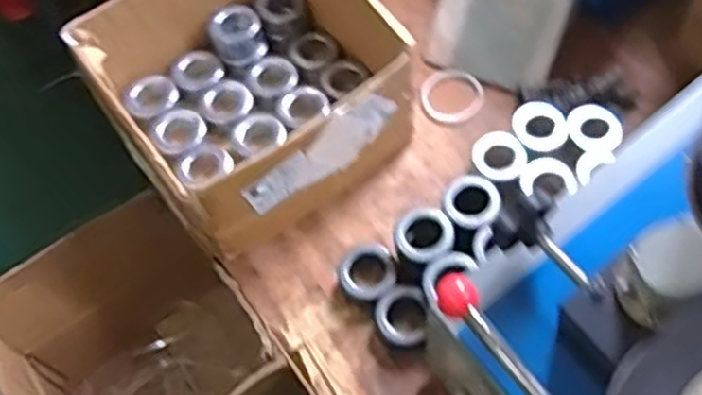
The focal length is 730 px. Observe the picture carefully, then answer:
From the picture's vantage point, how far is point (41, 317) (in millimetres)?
1041

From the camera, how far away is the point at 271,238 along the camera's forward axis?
923 millimetres

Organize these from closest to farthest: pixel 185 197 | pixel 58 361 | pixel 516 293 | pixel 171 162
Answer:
pixel 516 293, pixel 185 197, pixel 171 162, pixel 58 361

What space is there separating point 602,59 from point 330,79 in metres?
0.39

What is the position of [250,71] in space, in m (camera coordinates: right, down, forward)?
(-0.139, -0.176, 1.023)

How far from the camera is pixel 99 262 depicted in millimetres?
1036

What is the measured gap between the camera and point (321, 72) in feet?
3.33

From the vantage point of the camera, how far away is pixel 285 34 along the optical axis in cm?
104.7

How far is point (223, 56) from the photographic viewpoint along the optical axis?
1.03m

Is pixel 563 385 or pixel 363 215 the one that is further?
pixel 363 215

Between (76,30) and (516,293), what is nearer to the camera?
(516,293)

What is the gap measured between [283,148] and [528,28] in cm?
39.2

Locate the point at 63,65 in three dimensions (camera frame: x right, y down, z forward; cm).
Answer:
(-74.5, -34.7, 195.7)

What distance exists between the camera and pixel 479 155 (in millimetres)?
927

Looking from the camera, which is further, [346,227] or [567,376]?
[346,227]

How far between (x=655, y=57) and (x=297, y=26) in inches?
20.02

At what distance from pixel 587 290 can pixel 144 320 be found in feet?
2.69

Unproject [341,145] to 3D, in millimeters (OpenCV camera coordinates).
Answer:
(-11, -62, 871)

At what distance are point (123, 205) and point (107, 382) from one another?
0.35 m

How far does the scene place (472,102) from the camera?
99.6 cm

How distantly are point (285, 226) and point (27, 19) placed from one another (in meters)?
1.48

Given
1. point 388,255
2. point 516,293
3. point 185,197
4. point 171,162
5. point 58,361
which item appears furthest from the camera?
point 58,361

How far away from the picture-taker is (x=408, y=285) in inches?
33.34
